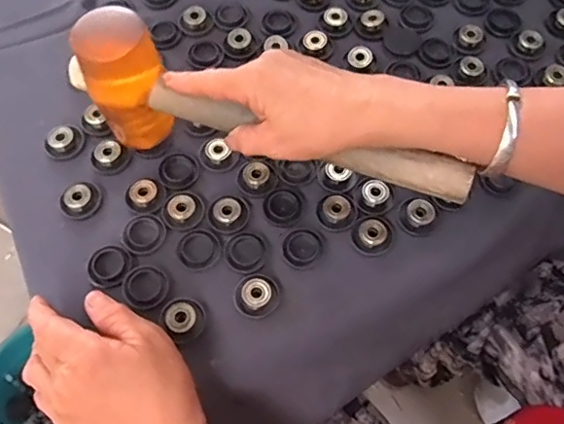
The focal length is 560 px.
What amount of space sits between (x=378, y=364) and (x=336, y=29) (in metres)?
0.307

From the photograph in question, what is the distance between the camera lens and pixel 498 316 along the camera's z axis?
53.4 cm

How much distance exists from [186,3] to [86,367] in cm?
36.5

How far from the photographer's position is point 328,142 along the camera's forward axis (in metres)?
0.352

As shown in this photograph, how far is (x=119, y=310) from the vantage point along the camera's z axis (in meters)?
0.375

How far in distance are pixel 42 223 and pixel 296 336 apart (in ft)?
0.734

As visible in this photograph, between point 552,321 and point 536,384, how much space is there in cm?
7.3

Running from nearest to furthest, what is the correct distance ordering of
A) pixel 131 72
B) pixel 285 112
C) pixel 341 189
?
pixel 285 112, pixel 131 72, pixel 341 189

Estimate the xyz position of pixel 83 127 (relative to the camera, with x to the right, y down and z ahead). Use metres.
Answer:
(-0.172, -0.073, 0.481)

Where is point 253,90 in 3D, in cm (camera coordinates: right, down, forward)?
(-1.8, -7.7, 35.5)

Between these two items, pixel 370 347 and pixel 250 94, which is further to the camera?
pixel 370 347

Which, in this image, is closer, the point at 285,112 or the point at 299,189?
the point at 285,112

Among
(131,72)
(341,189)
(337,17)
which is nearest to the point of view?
(131,72)

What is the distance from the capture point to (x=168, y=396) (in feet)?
1.153

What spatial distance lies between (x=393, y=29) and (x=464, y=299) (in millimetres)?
262

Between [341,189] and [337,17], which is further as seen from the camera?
[337,17]

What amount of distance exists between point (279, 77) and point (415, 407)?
25.89 inches

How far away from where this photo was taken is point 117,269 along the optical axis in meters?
0.424

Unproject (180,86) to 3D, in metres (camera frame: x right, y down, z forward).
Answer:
(-0.072, -0.089, 0.394)

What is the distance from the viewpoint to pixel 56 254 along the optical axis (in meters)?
0.440

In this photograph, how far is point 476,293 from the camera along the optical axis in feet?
1.489

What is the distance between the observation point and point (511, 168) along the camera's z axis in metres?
0.355

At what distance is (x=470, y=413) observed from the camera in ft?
2.719
